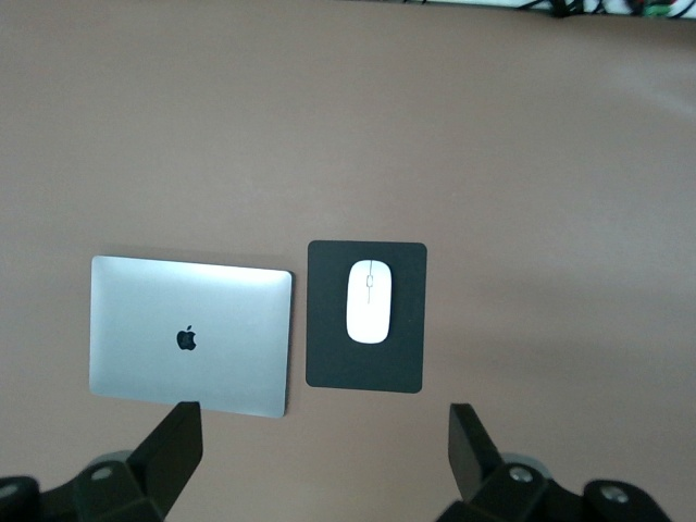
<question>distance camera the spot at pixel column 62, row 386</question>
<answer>About 645 millimeters.</answer>
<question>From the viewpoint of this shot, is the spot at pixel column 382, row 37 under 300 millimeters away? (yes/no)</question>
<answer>No.</answer>
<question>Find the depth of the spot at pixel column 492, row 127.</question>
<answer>About 553 millimeters.</answer>
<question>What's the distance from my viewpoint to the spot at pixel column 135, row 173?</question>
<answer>About 613 millimeters.</answer>
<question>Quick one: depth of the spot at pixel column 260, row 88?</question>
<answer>About 585 millimeters.</answer>
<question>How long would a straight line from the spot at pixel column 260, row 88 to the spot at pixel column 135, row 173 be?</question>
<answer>About 222 millimeters.</answer>
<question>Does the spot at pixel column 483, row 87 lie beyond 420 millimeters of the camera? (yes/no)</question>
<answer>Yes.</answer>
